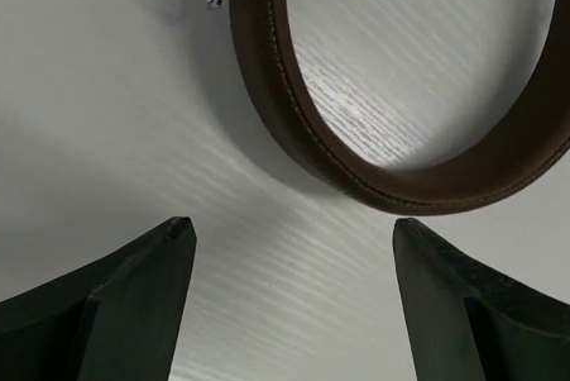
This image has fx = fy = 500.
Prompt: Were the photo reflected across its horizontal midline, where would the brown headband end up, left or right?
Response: Right

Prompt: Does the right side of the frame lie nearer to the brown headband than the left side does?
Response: Yes

